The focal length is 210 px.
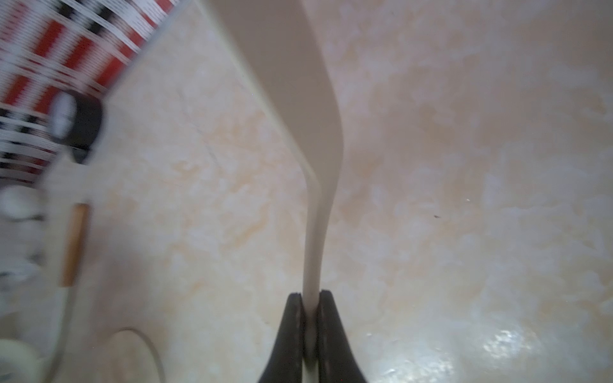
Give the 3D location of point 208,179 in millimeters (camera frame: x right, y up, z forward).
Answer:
(-127, 11, 274)

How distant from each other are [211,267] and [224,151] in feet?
0.43

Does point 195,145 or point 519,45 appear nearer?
point 519,45

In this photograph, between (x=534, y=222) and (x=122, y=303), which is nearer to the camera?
(x=534, y=222)

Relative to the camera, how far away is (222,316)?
0.25 metres

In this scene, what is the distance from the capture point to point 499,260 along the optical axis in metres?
0.16

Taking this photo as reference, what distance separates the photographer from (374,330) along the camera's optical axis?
185 mm

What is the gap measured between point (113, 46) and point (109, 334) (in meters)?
0.44

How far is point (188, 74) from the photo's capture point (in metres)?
0.31

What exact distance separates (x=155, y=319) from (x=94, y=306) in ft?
0.47

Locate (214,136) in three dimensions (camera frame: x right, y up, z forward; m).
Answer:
(-0.121, 0.062, 0.277)

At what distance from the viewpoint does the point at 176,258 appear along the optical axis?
281 mm

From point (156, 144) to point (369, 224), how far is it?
1.058 feet

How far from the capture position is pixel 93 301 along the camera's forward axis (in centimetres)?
34.0

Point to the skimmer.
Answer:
(319, 215)

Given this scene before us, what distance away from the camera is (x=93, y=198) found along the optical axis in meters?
0.37

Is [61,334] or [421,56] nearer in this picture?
[421,56]

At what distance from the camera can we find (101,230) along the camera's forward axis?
350 millimetres
